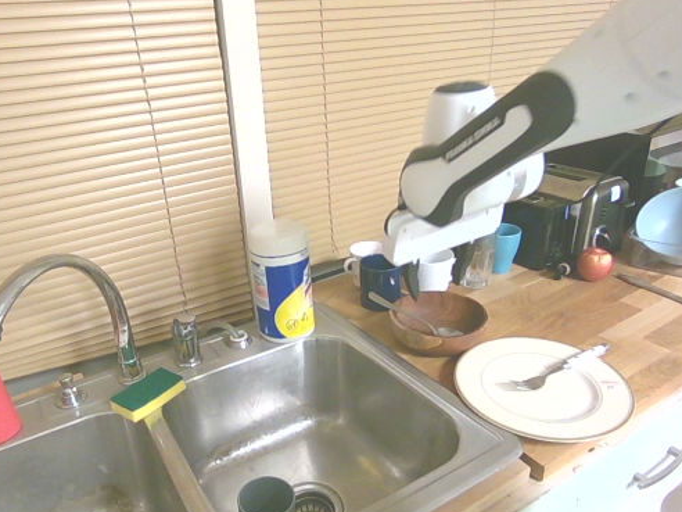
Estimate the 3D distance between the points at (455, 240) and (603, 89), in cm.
40.3
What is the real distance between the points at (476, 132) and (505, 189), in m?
0.12
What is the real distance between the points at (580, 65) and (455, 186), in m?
0.17
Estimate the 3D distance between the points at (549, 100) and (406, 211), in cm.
32.6
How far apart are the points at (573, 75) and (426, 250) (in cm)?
39.0
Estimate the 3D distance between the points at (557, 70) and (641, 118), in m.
0.08
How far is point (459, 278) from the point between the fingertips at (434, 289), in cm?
4.5
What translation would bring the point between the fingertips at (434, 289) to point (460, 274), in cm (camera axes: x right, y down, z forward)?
4.0, -2.6, -1.4
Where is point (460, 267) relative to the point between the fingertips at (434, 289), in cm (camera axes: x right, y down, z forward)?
3.8, -3.7, -2.0
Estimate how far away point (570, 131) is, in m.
0.49
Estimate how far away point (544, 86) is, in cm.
48.2
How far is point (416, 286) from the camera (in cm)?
88.3
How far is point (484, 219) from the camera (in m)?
0.85
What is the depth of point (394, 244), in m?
0.80
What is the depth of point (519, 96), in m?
0.50
